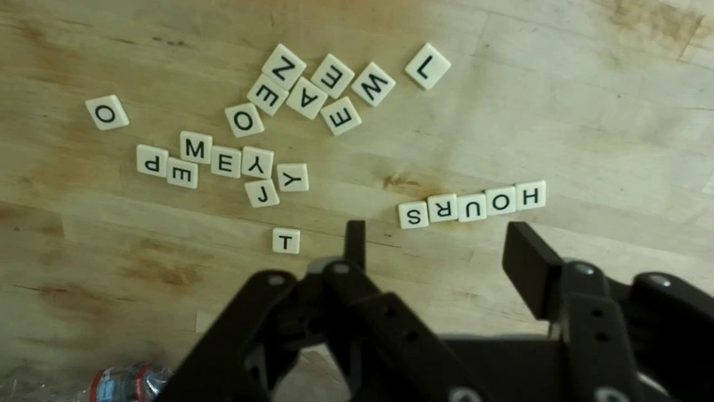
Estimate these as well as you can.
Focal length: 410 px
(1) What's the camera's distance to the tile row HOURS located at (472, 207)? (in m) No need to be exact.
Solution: 0.26
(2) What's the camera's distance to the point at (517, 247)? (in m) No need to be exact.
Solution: 0.15
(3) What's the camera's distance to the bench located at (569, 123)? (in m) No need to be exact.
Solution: 0.24
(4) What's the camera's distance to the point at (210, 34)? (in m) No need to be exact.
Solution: 0.22
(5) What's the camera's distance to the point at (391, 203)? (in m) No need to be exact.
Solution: 0.27
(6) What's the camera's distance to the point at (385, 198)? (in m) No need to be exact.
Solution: 0.27
